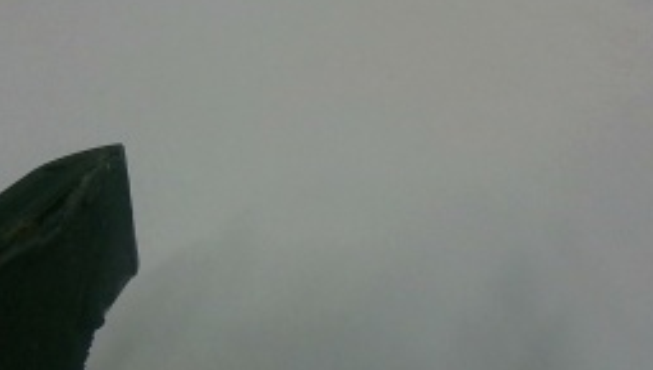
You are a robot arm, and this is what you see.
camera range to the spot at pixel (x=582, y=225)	7.2 inches.
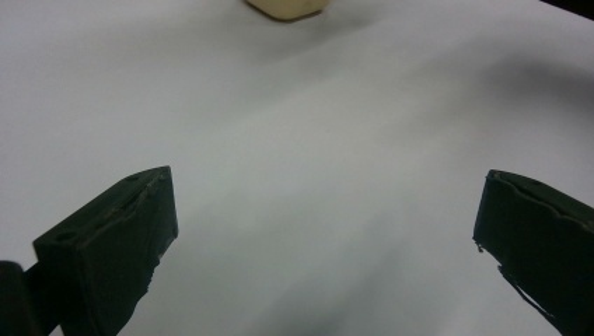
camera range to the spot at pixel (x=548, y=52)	13.4 inches.
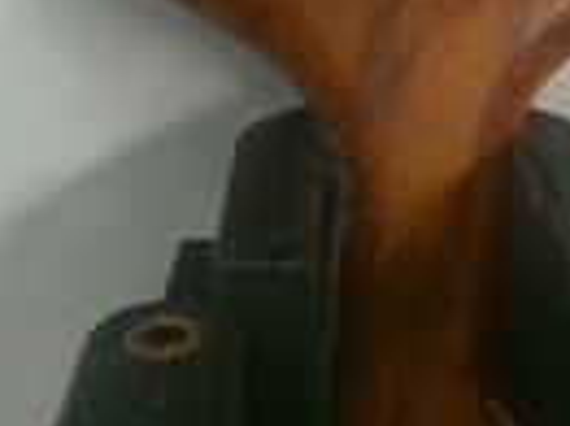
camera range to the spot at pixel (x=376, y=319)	3.3 inches.
